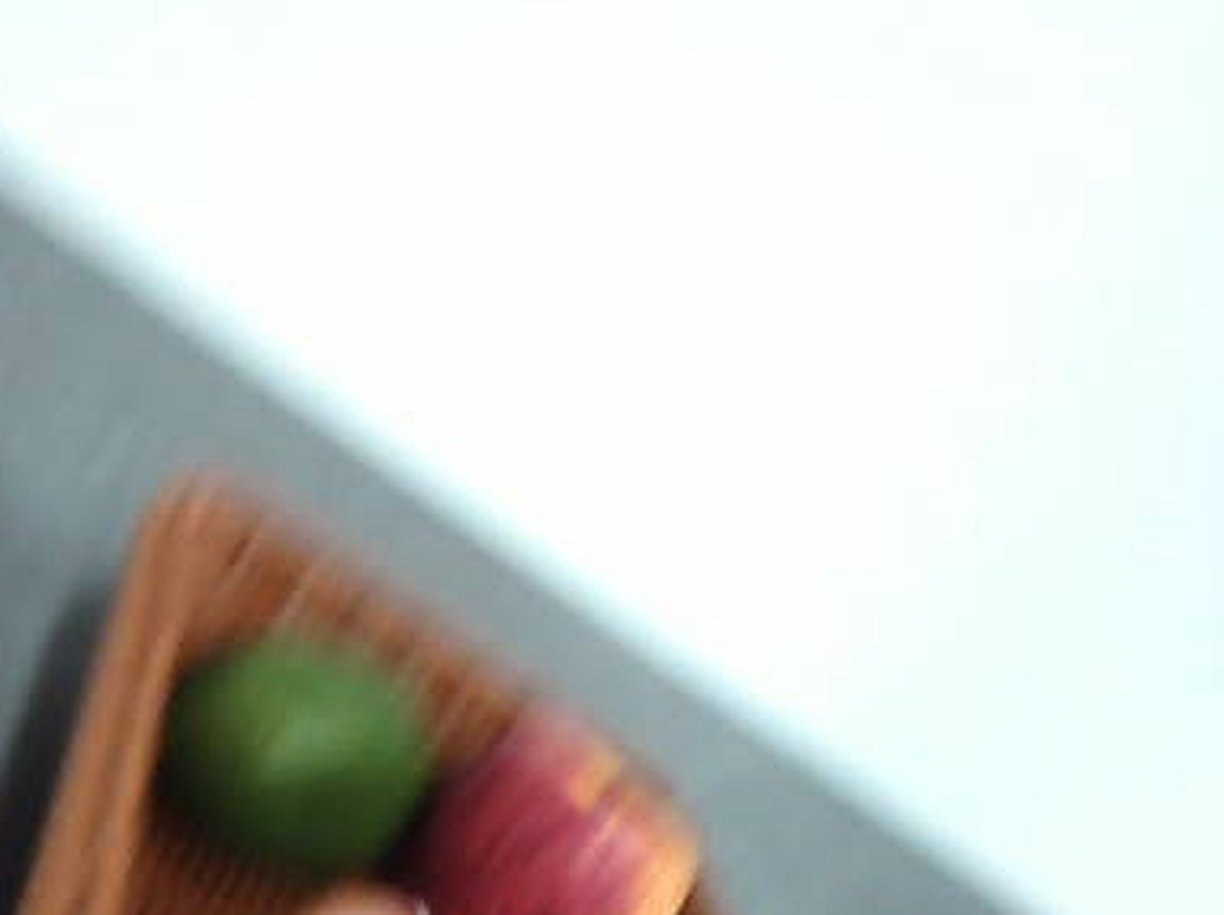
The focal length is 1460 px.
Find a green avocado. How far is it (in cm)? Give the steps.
Location: (297, 746)
Edge pixels: (260, 856), (333, 647)
Size in the image = √((333 − 260)² + (856 − 647)²) = 221 px
Actual size ≈ 5.5 cm
Depth = focal length × actual size ÷ size in the image = 1460 × 5.5 ÷ 221 = 36.3 cm
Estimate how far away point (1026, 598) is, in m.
0.829
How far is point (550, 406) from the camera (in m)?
0.757
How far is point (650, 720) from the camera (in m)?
0.701
